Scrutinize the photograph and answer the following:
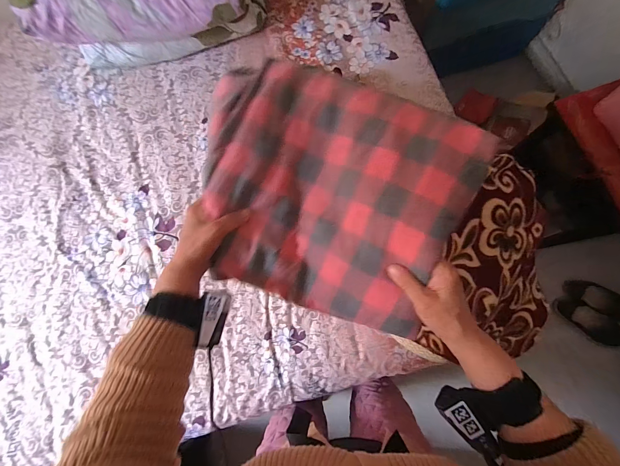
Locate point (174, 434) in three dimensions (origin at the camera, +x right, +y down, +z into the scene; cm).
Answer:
(-14.1, 20.9, 29.4)

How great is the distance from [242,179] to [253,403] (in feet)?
1.866

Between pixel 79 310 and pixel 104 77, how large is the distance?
71.5 centimetres

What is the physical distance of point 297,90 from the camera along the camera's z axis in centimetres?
42.3

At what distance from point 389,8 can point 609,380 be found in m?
1.715

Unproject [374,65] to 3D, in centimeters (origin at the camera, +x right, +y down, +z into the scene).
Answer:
(18.4, -48.0, 80.7)

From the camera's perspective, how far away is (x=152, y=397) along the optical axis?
0.951ft

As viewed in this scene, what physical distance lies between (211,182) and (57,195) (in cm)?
73.7

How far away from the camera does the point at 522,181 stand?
2.016 ft

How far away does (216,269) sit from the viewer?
0.410 meters

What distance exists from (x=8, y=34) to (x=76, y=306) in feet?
3.217

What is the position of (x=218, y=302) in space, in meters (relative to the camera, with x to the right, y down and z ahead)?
(-0.115, 0.088, 0.358)

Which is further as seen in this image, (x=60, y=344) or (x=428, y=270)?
(x=60, y=344)

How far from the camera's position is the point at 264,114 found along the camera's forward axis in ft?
1.348

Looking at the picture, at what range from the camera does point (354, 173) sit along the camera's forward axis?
38.5 cm

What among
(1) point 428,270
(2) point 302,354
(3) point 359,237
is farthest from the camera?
(2) point 302,354

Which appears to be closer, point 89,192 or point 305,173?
point 305,173

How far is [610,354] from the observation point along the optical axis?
1.217m

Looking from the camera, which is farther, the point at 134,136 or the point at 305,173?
the point at 134,136

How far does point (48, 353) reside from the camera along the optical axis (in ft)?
2.375

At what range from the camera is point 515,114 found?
4.575 feet

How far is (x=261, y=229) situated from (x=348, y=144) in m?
0.171

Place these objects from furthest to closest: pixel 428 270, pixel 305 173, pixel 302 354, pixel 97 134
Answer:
pixel 97 134
pixel 302 354
pixel 305 173
pixel 428 270
